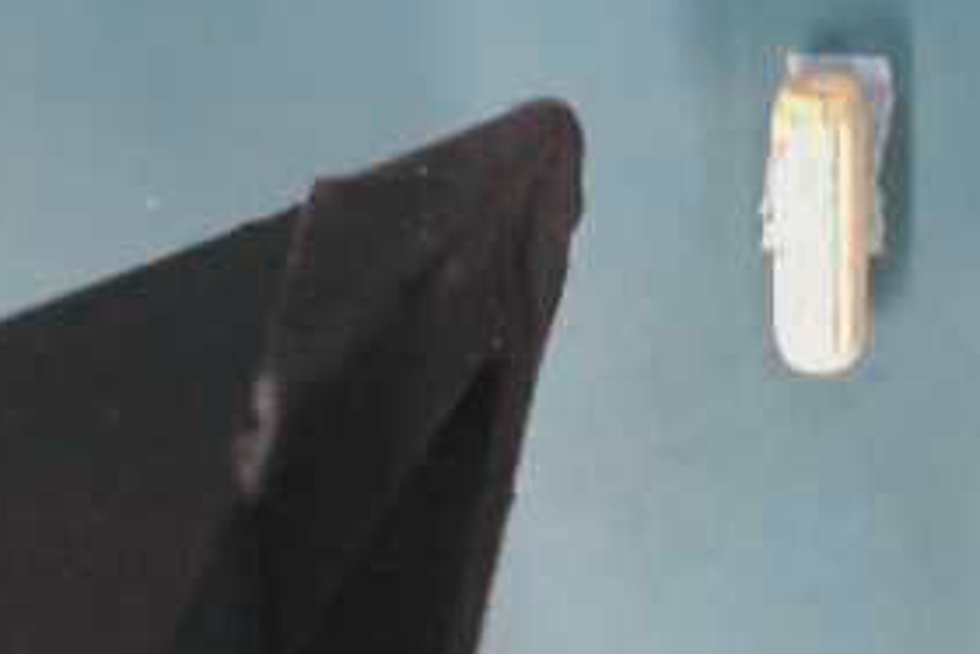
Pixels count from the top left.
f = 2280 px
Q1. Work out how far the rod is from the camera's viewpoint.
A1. 15.8 centimeters.

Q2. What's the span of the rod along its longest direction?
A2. 2.3 centimeters.

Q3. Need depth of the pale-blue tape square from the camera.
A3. 15.6 centimeters.

